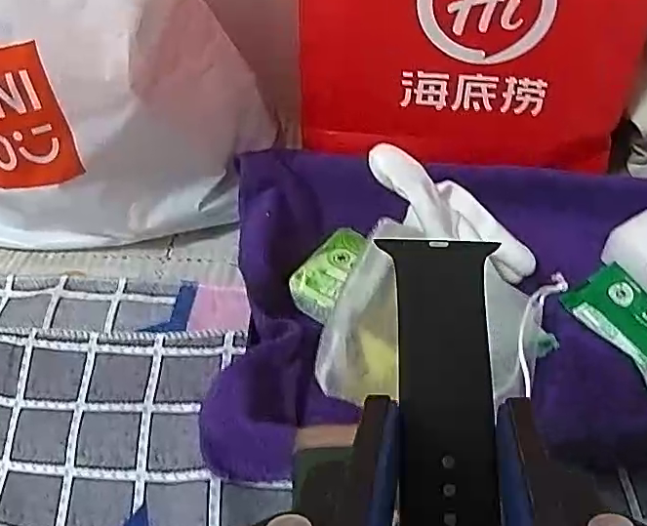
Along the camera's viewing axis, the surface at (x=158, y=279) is 0.38 m out.
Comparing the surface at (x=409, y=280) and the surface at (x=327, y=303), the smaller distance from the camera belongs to the surface at (x=409, y=280).
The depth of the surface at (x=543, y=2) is 0.32 m.
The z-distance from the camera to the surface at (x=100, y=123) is 0.30 m.
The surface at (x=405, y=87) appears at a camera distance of 0.37 m.
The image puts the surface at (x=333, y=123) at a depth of 0.40 m.
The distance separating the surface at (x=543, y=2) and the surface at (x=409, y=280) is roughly 0.26 m.
